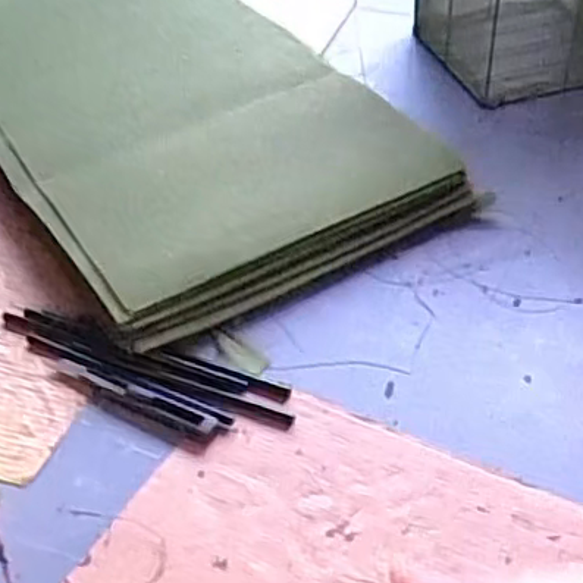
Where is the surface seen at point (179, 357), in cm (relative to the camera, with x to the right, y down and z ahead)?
(-11.8, 7.0, 90.6)

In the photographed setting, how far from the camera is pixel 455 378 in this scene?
88.9cm

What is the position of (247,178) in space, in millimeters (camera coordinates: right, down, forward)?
(-53, -134, 1039)

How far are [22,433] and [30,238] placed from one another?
0.304m

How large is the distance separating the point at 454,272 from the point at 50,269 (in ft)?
1.566

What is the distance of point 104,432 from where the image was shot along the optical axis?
846mm

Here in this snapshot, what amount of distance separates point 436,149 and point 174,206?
34.1 cm

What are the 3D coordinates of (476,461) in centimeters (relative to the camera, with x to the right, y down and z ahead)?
(17.7, 16.3, 80.8)

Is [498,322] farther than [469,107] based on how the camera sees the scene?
No

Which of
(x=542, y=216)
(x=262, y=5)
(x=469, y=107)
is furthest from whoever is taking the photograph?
(x=262, y=5)

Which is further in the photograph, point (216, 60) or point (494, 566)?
point (216, 60)

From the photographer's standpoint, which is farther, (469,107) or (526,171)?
(469,107)

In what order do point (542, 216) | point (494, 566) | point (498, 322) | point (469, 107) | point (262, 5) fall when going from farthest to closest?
point (262, 5)
point (469, 107)
point (542, 216)
point (498, 322)
point (494, 566)

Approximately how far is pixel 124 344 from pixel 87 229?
0.538 feet

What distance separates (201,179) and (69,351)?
263 mm

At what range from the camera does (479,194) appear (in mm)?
1062

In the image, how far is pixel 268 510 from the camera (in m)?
0.772

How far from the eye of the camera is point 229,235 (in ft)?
3.332

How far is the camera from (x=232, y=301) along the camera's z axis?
3.093 feet

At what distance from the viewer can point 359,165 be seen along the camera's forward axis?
106.5 centimetres

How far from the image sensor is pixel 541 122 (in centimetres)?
122.1

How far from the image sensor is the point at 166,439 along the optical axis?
33.00 inches

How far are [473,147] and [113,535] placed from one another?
701 millimetres
